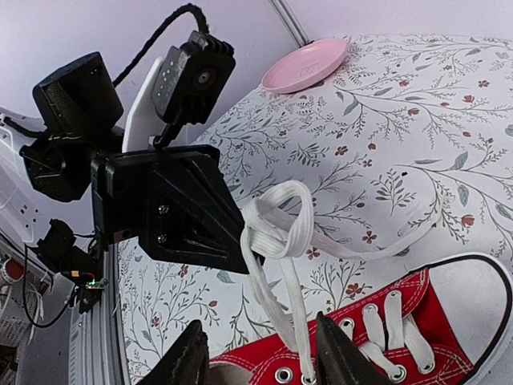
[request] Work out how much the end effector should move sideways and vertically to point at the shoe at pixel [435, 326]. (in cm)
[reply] 9.5 cm to the right and 2.8 cm down
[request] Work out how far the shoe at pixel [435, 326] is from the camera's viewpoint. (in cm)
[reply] 11.4 cm
